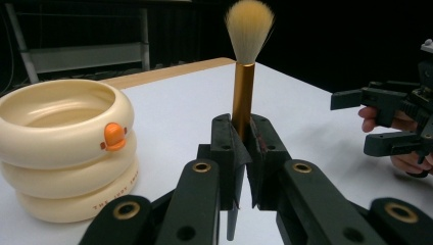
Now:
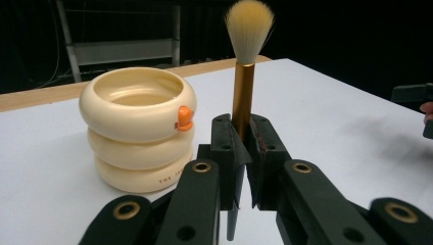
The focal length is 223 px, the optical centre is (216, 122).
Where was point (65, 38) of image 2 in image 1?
[19, 44]
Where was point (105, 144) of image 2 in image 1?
[19, 172]
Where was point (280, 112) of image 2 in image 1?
hidden
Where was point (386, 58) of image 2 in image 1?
[346, 58]
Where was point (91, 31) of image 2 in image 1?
[50, 36]
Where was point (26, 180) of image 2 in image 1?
out of view
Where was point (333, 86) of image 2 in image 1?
[296, 87]
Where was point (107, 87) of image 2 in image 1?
[25, 104]
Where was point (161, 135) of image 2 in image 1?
[87, 157]
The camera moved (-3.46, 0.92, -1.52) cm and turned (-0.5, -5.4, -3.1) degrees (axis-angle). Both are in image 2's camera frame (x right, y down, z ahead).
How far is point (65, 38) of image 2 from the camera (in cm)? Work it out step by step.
In image 1: (19, 44)
Lens distortion: small
Without the rotation = (19, 44) rotated by (0.5, 5.4, 3.1) degrees = (57, 38)
Parallax in x = 57 - 65 = -8 px, too small to triangulate
Estimated depth ≈ 132.4 cm
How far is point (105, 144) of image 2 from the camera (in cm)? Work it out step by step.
In image 1: (19, 172)
Lens distortion: small
Without the rotation = (19, 172) rotated by (0.5, 5.4, 3.1) degrees = (52, 157)
Parallax in x = 52 - 105 = -53 px
Pixels from centre = 52 - 216 = -164 px
Depth = (focal length × move right - pixels from centre × move ahead) / parallax = (223 × (-3.46) - (-164) × (-1.52)) / (-53) = (-771.58 - 249.28) / (-53) = -1020.86 / (-53) = 19.3 cm
